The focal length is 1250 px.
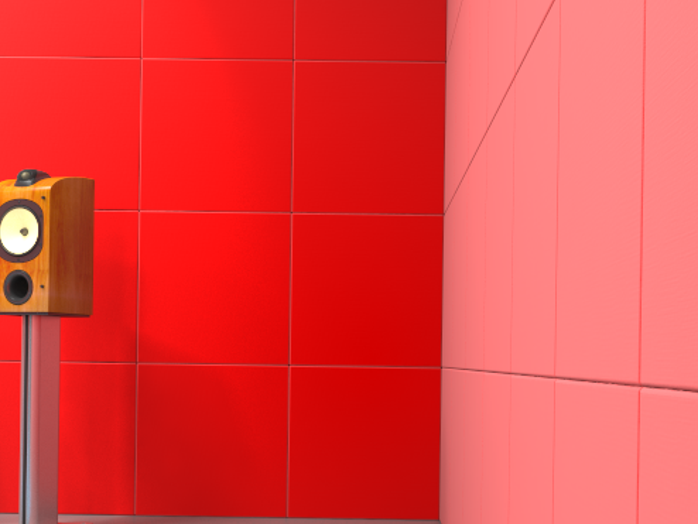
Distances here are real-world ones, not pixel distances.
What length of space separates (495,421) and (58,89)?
238 centimetres

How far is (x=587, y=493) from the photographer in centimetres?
133

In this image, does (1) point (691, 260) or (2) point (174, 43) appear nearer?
(1) point (691, 260)

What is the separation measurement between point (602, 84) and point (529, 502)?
73 centimetres

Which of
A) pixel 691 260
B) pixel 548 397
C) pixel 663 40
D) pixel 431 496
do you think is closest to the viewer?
pixel 691 260

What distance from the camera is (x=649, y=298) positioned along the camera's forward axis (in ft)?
3.49

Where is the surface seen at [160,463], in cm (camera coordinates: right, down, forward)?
(-62, 66, 407)

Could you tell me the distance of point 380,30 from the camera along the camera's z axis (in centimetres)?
417

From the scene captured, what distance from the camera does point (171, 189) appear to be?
4141 millimetres

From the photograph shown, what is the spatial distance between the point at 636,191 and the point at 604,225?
16cm

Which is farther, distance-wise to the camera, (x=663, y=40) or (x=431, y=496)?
(x=431, y=496)

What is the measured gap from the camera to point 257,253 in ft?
13.5

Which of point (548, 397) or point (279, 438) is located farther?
point (279, 438)

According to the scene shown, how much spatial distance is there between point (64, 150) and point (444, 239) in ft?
4.20

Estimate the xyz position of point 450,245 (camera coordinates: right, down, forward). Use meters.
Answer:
(0.30, -0.05, 3.77)

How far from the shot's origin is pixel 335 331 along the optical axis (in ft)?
13.4

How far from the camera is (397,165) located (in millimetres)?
4133

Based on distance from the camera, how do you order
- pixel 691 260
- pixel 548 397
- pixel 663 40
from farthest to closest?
pixel 548 397 > pixel 663 40 > pixel 691 260

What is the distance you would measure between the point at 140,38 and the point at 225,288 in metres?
0.87

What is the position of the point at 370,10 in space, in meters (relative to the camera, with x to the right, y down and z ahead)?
(0.07, -0.82, 4.18)

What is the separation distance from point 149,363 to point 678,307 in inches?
129

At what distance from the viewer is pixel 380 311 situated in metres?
4.10

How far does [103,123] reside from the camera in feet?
13.7
